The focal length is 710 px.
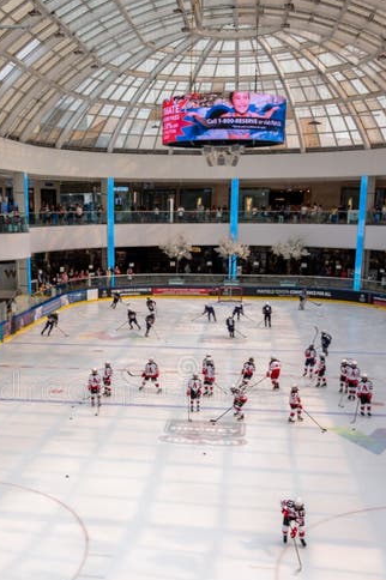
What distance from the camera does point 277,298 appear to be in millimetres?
46052

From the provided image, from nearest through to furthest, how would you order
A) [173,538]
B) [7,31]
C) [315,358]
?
[173,538]
[315,358]
[7,31]

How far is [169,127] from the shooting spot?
28.5 m

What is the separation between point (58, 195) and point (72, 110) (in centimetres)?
950

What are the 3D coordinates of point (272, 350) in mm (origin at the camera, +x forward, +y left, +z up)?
(28995, -3206, -2490)

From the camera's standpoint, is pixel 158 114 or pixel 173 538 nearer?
pixel 173 538

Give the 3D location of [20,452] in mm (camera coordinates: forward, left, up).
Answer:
(16257, 4082, -3846)

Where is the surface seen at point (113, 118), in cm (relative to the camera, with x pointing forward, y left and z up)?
(4877, 540, 1134)

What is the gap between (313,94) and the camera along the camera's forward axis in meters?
48.0

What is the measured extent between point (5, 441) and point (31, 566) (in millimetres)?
6596

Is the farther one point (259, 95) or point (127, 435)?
point (259, 95)

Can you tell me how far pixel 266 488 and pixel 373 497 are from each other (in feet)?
6.87

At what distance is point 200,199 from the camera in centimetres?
5759

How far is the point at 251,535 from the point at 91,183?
4725cm

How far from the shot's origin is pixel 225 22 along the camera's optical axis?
40258 millimetres

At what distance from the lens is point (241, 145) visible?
1172 inches

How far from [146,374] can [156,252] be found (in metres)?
34.2

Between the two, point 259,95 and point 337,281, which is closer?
point 259,95

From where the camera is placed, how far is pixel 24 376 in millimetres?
23718

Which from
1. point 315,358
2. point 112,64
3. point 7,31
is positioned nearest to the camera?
point 315,358

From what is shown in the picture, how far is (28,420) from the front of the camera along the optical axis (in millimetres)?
18911

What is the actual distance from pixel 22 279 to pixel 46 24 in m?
13.8

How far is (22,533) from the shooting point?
1199 cm
